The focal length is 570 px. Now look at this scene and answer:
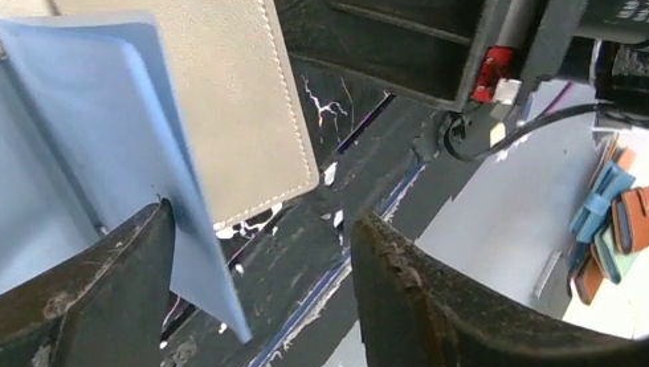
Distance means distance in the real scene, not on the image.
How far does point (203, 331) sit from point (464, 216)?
0.273 metres

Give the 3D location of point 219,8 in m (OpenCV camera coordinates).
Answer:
(-0.031, -0.051, 0.163)

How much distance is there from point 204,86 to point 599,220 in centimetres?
73.7

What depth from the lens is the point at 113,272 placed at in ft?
0.308

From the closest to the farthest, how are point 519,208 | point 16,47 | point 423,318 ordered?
point 423,318 < point 16,47 < point 519,208

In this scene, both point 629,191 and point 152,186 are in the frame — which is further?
point 629,191

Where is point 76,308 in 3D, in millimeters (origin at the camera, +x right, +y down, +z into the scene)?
(-35, 18, 78)

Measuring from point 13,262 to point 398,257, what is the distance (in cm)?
12.2

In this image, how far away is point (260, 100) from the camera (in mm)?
184

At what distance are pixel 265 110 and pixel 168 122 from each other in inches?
2.70

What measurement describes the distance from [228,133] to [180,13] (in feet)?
0.139

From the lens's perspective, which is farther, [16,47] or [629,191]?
[629,191]

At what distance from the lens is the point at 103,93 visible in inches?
4.98

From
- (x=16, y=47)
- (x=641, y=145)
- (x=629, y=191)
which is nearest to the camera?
(x=16, y=47)

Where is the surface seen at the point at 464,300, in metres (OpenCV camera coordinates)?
(0.020, 0.017, 0.088)

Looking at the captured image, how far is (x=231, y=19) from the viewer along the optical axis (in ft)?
0.544

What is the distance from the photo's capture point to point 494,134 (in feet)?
1.512

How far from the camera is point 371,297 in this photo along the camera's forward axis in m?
0.117

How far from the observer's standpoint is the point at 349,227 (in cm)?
33.9

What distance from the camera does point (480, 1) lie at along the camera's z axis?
0.597ft

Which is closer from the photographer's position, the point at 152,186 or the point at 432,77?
the point at 152,186

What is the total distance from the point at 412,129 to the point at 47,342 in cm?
31.8

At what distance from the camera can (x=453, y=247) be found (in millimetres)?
476
